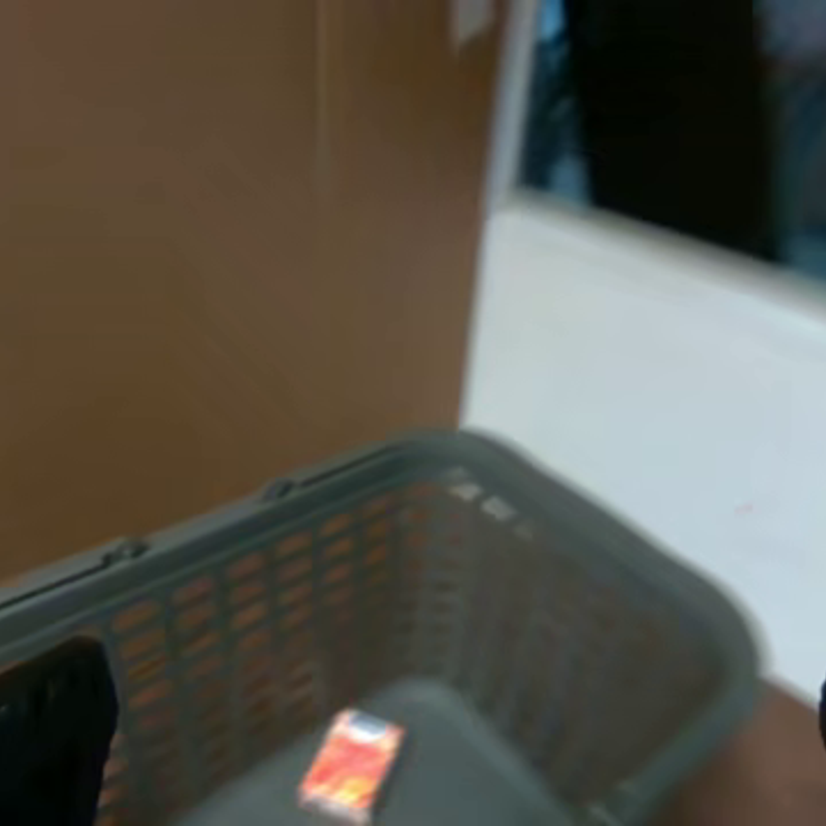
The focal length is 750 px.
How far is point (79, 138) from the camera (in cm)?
46.8
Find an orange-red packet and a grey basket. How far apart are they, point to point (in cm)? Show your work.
Orange-red packet: at (345, 778), depth ~ 55.1 cm
Grey basket: at (416, 588), depth ~ 61.6 cm
Difference across the image ~ 13.6 cm
Depth difference = 61.6 - 55.1 = 6.5 cm
Straight-line distance = sqrt(difference across the image**2 + depth difference**2) = sqrt(13.6**2 + 6.5**2) = 15.1 cm
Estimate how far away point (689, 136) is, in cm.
69.5
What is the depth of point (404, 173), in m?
0.704
